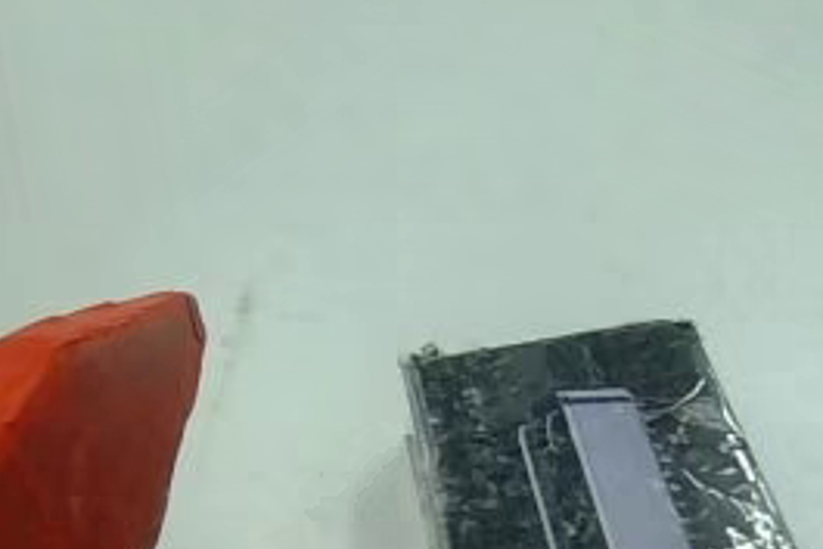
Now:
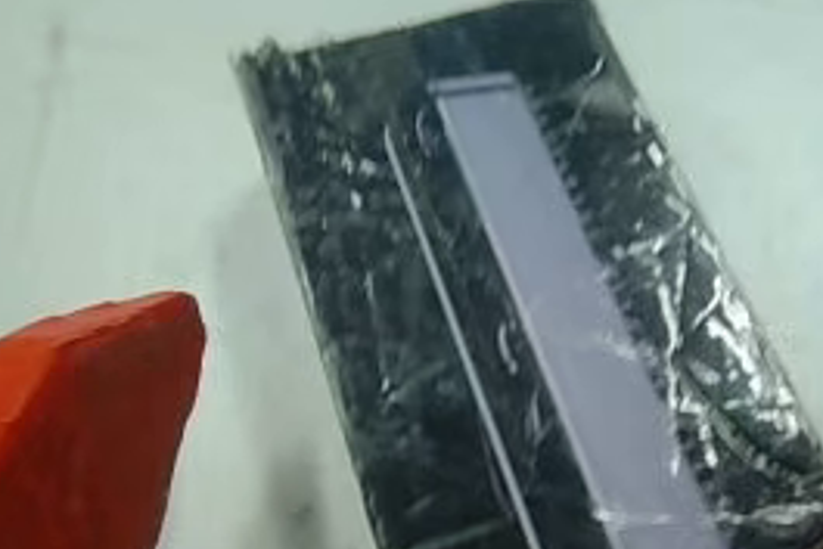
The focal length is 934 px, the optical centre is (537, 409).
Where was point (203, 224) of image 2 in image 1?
[350, 484]
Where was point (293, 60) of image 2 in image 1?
[450, 363]
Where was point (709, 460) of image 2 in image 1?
out of view
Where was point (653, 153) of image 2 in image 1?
[745, 467]
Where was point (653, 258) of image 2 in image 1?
out of view
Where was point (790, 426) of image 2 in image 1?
out of view
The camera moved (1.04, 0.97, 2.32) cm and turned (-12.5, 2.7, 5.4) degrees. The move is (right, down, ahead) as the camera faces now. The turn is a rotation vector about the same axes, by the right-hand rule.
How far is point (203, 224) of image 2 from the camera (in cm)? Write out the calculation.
Match in image 1: (350, 484)
Lens distortion: small
Corrected for the turn = (350, 484) rotated by (12.5, -2.7, -5.4) degrees = (301, 299)
Parallax in x = 301 - 203 = 98 px
Pixels from centre = 301 - 537 = -236 px
Depth = (focal length · move right - pixels from centre · move ahead) / parallax = (934 · 1.04 - (-236) · 2.32) / 98 = (971.36 - (-547.52)) / 98 = 1518.88 / 98 = 15.5 cm
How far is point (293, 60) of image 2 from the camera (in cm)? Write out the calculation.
Match in image 1: (450, 363)
Lens distortion: small
Corrected for the turn = (450, 363) rotated by (12.5, -2.7, -5.4) degrees = (387, 164)
Parallax in y = 164 - 60 = 104 px
Pixels from centre = 164 - 409 = -245 px
Depth = (focal length · move down - pixels from centre · move ahead) / parallax = (934 · 0.97 - (-245) · 2.32) / 104 = (905.98 - (-568.4)) / 104 = 1474.38 / 104 = 14.2 cm
